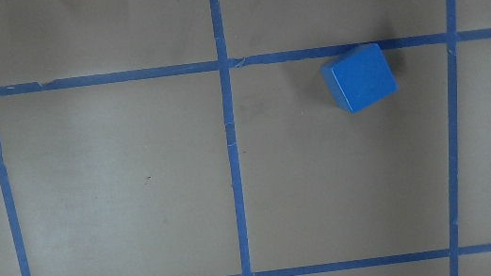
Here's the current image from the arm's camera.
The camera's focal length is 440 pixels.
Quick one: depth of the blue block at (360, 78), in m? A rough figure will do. 0.41
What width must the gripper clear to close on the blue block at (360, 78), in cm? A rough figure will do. 6
